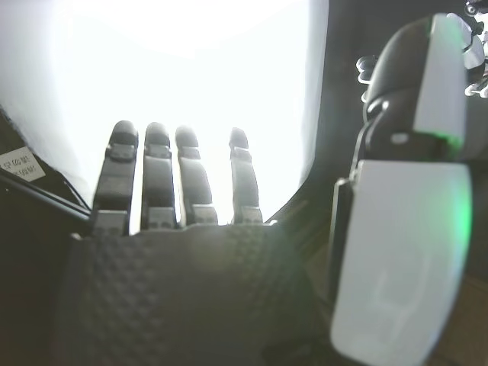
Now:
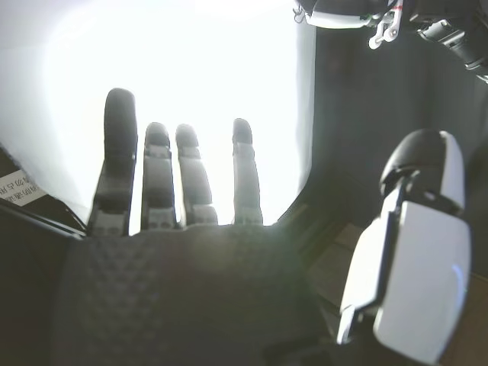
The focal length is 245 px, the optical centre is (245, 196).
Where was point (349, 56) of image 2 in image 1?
[359, 49]
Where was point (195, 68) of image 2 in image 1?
[204, 46]
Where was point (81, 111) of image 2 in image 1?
[85, 79]
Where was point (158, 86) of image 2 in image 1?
[165, 61]
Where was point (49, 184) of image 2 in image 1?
[48, 152]
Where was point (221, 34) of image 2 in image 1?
[232, 14]
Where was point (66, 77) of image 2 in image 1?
[72, 42]
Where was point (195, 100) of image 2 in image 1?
[202, 80]
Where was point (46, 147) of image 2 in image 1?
[47, 113]
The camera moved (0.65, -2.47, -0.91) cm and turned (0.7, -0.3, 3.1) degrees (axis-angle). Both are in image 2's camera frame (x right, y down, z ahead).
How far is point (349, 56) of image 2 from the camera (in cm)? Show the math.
Same point in image 1: (359, 49)
Lens distortion: too large to triangulate
Depth by eye ≈ 77.3 cm
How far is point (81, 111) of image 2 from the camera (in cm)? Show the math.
Same point in image 1: (85, 79)
Lens distortion: too large to triangulate
Depth by eye ≈ 34.2 cm
